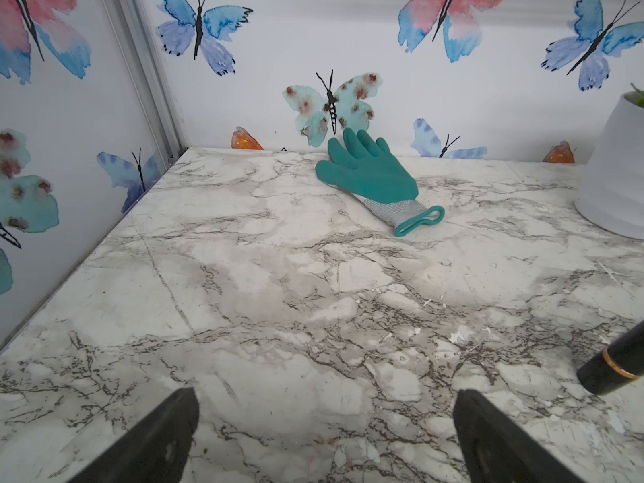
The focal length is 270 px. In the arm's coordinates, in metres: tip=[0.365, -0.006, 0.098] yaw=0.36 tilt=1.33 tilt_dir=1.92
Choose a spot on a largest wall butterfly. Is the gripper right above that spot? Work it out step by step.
Largest wall butterfly: at (37, 17)
Where the gripper would land: (321, 468)
Error right in the image ≈ -0.295 m
Error up in the image ≈ 0.317 m
Image right, in the arm's axes = (cos(yaw), sin(yaw)) = (cos(0.36), sin(0.36)) = (0.936, 0.352)
Image up, in the arm's axes = (-sin(yaw), cos(yaw)) = (-0.352, 0.936)
Move = error right × image right + error up × image up = -0.295 × (0.936, 0.352) + 0.317 × (-0.352, 0.936) = (-0.388, 0.193) m
New position = tip + move = (0.365, -0.006) + (-0.388, 0.193) = (-0.023, 0.187) m
Length of the move = √((-0.388)² + 0.193²) = 0.433 m
Lined up (within 0.02 m)? 0.433 ≥ 0.02, so no
